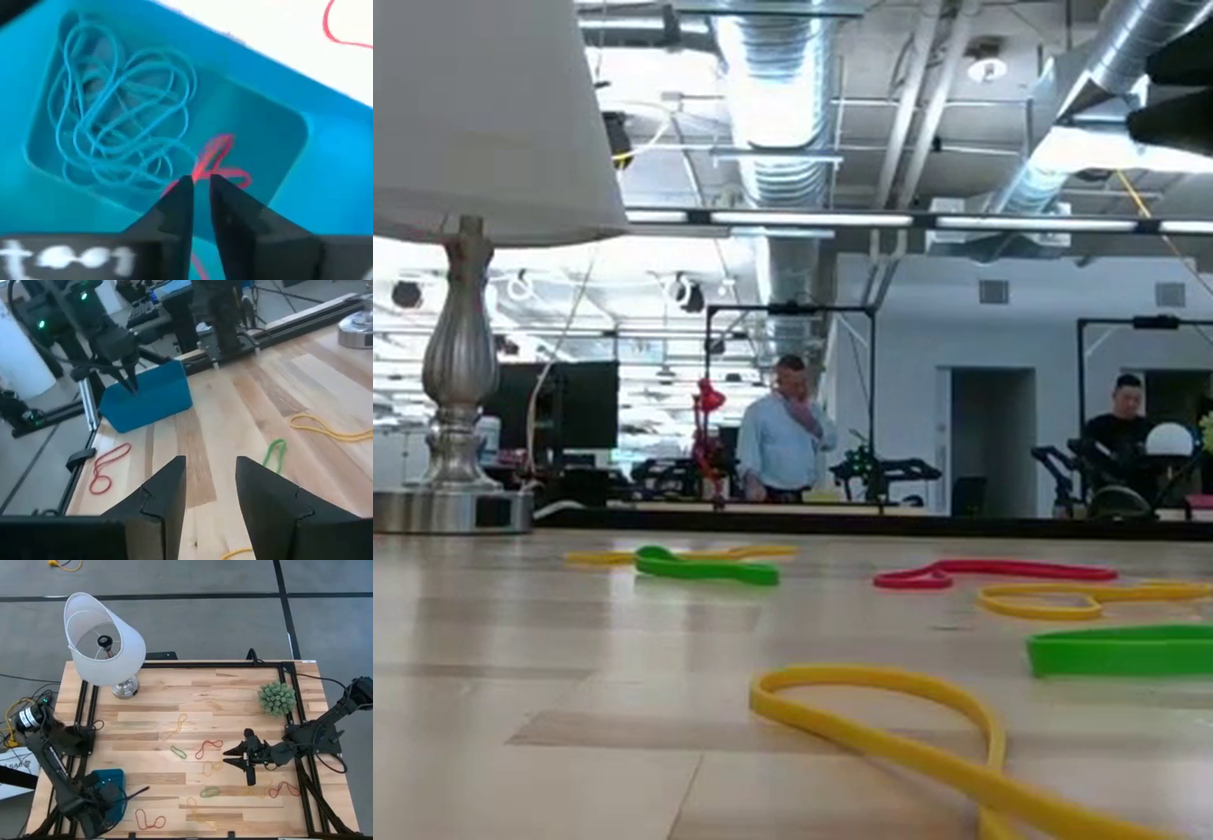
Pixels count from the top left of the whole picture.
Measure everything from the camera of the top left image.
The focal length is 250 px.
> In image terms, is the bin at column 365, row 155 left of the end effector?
no
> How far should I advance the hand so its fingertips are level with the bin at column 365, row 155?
0.011 metres ahead.
